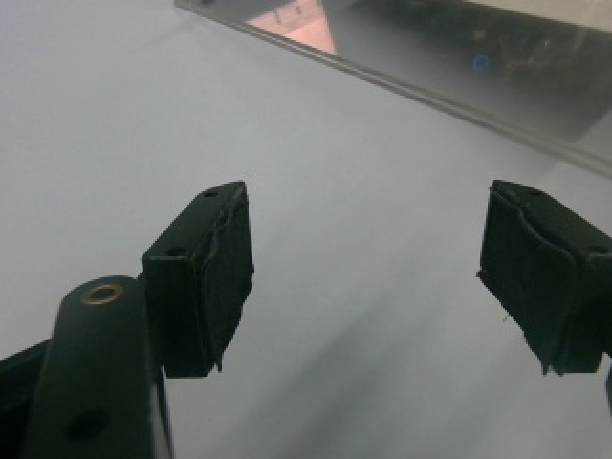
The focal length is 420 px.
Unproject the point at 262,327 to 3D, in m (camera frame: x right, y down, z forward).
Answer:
(-0.014, 0.032, 0.139)

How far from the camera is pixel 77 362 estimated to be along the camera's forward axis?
0.208 ft

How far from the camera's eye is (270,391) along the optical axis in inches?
5.00

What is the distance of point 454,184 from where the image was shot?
0.557ft

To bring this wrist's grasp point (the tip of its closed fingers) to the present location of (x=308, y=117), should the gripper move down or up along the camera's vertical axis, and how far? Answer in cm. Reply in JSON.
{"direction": "up", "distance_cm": 4.8}

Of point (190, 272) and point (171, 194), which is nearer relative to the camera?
point (190, 272)

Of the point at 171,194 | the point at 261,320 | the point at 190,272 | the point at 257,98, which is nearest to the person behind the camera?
the point at 190,272

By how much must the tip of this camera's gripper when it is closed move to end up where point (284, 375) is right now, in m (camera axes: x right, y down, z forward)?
(-0.021, 0.050, 0.023)

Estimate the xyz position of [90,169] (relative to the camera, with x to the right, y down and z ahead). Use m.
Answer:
(-0.089, -0.025, 0.180)

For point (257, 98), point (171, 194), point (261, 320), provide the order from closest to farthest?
point (261, 320) < point (171, 194) < point (257, 98)

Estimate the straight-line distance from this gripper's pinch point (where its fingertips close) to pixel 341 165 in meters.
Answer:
0.074

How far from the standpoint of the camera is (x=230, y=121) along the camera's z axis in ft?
0.637

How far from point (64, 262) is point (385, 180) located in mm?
125

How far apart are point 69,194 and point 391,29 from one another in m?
0.185

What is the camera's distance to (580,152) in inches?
7.01

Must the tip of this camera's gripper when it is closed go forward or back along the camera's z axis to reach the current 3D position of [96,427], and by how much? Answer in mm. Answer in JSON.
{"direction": "back", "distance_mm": 50}

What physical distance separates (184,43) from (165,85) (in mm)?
36

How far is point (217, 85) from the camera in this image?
0.683ft

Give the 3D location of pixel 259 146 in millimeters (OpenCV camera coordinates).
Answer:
(-20, -37, 185)

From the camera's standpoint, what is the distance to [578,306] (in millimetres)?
68

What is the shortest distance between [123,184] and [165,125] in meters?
0.036

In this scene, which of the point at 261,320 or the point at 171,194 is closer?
the point at 261,320

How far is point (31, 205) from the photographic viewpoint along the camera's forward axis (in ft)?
0.559

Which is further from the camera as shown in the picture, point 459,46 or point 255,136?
point 459,46

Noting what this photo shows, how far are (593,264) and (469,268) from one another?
82mm

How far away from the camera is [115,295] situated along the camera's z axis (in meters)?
0.076

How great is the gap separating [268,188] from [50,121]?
108 millimetres
